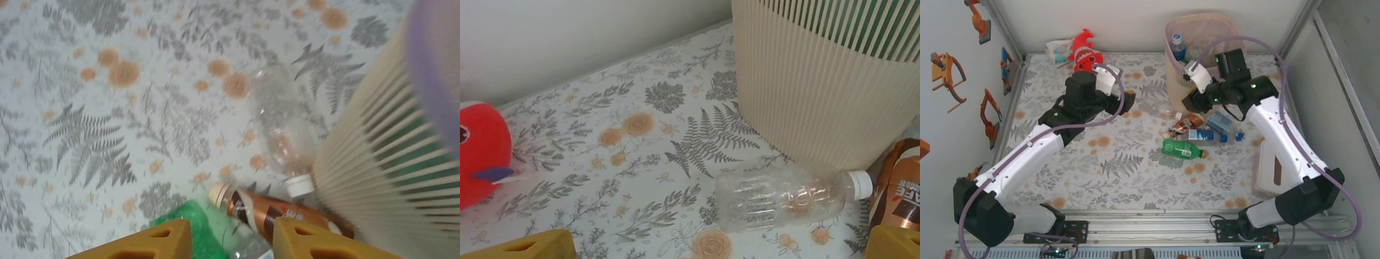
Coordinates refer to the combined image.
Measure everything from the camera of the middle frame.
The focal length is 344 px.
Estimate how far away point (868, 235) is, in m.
0.365
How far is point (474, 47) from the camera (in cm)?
46.9
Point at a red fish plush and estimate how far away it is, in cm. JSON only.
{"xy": [464, 152], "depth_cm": 34.8}
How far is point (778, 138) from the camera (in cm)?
41.6
